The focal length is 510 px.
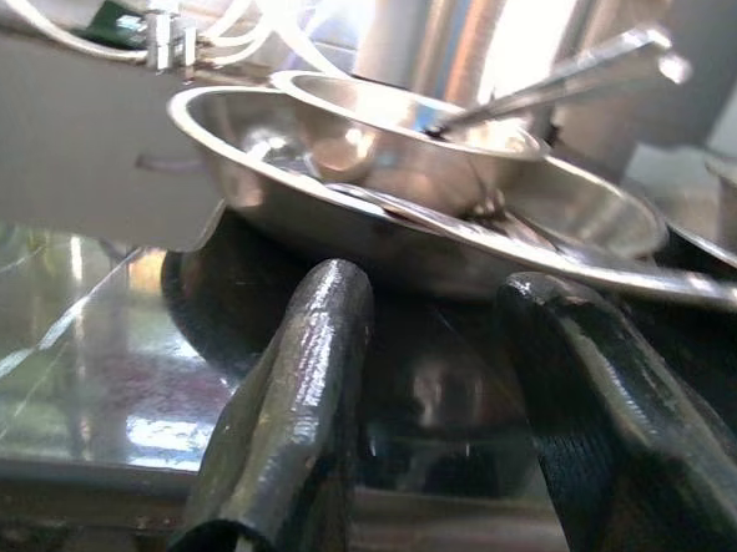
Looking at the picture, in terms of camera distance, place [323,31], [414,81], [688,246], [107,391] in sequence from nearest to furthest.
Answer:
[107,391] < [688,246] < [414,81] < [323,31]

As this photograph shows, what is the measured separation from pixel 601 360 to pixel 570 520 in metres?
0.03

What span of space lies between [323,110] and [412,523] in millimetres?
148

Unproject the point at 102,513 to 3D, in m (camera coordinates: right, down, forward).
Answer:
(-0.046, 0.041, 0.087)

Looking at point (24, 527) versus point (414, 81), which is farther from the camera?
point (414, 81)

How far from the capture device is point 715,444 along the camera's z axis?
5.7 centimetres

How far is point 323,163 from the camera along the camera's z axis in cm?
19.4

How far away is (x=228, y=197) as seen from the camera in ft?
0.55

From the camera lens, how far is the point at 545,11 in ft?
1.00

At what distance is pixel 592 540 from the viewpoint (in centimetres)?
6.7

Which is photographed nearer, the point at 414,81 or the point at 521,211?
the point at 521,211

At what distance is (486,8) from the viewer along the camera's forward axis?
30.7 centimetres

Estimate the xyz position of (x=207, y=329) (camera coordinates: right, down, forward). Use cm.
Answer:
(-4.0, 1.3, 12.6)

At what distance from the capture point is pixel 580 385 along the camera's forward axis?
0.225 feet

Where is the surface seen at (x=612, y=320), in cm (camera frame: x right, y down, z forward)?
(3.5, 0.6, 7.3)

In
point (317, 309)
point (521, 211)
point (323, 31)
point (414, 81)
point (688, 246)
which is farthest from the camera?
point (323, 31)

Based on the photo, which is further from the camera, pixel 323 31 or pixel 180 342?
pixel 323 31

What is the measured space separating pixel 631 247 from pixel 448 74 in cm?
19.2

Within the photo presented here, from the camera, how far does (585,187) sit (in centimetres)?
22.6

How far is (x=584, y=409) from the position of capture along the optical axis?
0.222ft

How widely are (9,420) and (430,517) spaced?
0.08 metres

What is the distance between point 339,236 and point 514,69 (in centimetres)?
24.0

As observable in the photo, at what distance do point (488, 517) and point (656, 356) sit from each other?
0.158 ft
